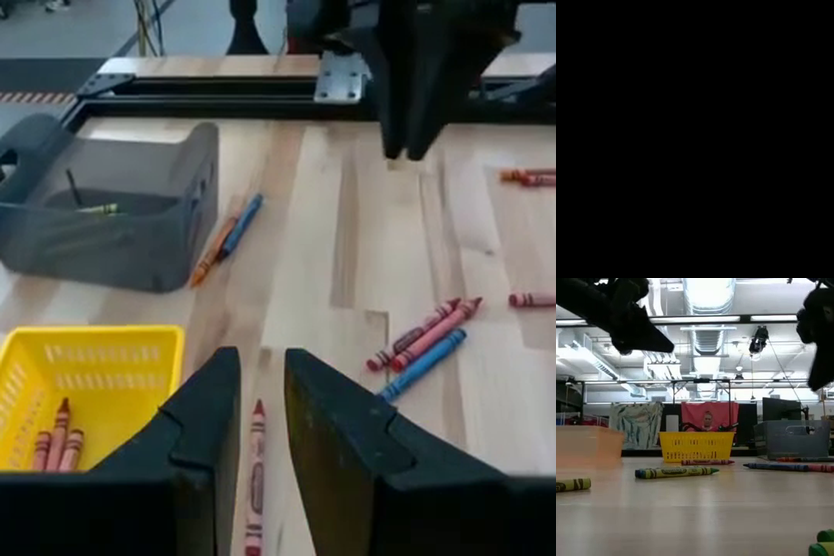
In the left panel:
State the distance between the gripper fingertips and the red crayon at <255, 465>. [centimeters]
About 20.2 cm.
